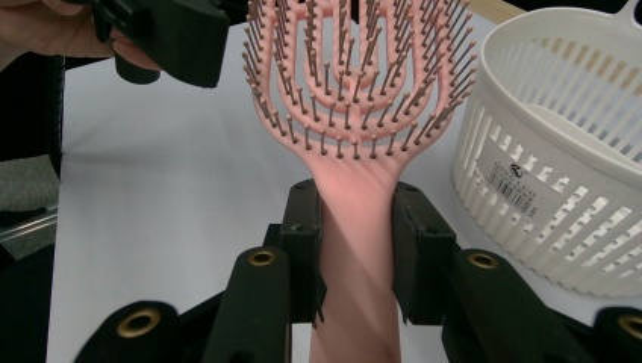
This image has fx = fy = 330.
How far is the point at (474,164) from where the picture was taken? 20.5 cm
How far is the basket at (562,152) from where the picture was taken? 14.3 cm
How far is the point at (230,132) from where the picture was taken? 31.5 cm
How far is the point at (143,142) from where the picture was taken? 31.4 cm
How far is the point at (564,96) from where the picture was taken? 23.6 cm
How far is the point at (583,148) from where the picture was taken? 13.4 cm
